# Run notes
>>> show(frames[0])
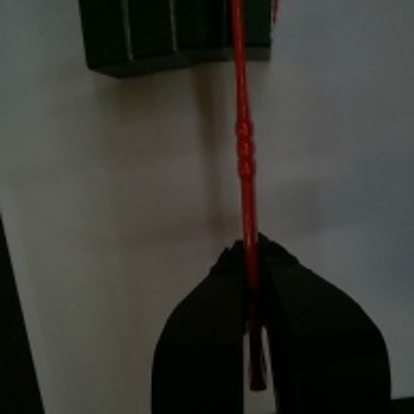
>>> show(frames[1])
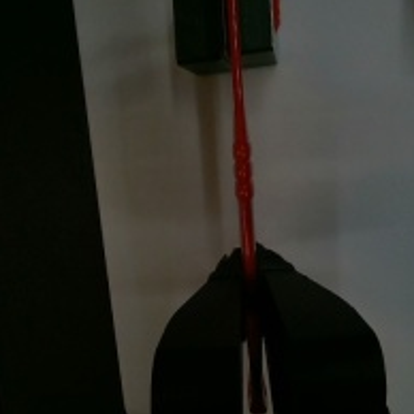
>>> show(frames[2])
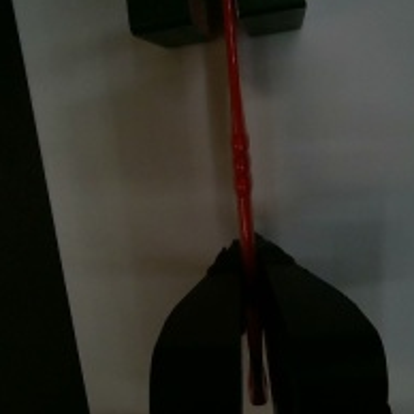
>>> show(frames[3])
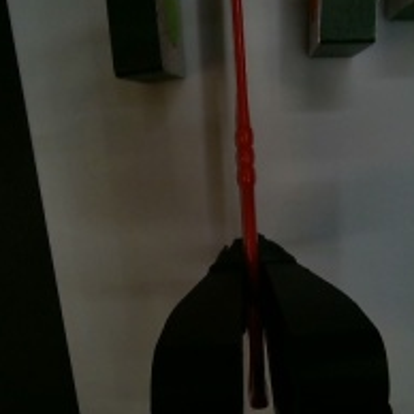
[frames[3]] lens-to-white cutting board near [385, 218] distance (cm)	15
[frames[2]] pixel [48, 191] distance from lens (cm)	14
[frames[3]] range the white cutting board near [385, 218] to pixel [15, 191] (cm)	18
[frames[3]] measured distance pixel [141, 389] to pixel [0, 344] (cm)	8
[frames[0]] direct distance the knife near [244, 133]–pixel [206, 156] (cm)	6
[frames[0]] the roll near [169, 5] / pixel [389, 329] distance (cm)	16
